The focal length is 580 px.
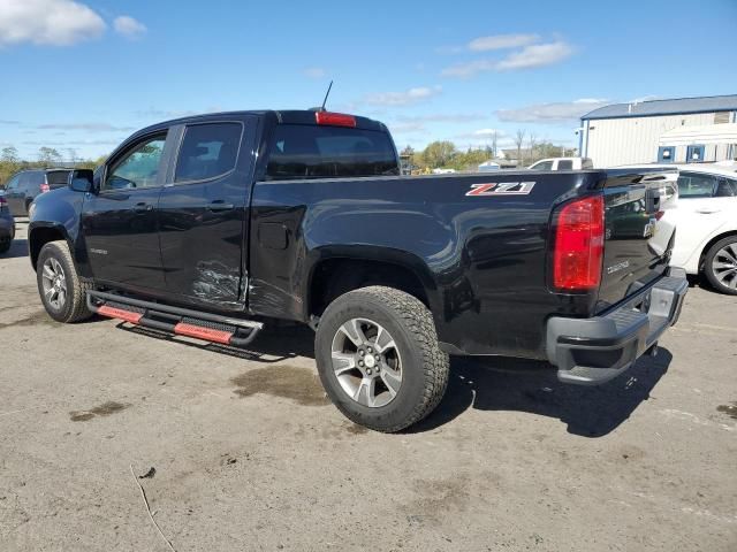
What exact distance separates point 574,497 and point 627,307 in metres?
1.05

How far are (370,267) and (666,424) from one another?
206 centimetres

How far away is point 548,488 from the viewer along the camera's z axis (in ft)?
9.48

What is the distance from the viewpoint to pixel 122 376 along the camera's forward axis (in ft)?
14.8

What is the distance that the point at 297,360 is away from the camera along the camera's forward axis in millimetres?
4910

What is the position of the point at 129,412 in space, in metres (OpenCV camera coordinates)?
(-1.57, 0.90, 3.84)

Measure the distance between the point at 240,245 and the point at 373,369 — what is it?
131 cm

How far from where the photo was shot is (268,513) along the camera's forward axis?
2.70 m

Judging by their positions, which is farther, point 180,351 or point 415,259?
point 180,351

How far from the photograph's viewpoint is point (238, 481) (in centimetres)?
297

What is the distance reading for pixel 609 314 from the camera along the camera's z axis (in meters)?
2.97

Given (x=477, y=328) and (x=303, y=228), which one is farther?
(x=303, y=228)

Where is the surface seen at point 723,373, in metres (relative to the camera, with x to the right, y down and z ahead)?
(2.70, 0.74, 4.43)

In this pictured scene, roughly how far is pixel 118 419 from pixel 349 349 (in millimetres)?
1557

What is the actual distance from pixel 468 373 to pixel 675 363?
5.51ft

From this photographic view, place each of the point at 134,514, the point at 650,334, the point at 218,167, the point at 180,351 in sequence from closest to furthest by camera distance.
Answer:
the point at 134,514, the point at 650,334, the point at 218,167, the point at 180,351

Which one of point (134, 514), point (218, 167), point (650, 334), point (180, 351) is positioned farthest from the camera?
point (180, 351)

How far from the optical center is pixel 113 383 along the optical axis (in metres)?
4.37

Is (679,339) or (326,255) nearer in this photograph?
(326,255)

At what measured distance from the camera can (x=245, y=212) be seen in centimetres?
395

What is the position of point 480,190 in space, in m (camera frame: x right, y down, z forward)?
(0.57, -0.43, 2.95)

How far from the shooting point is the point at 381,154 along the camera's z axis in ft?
16.9

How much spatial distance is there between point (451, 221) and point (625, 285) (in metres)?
1.08
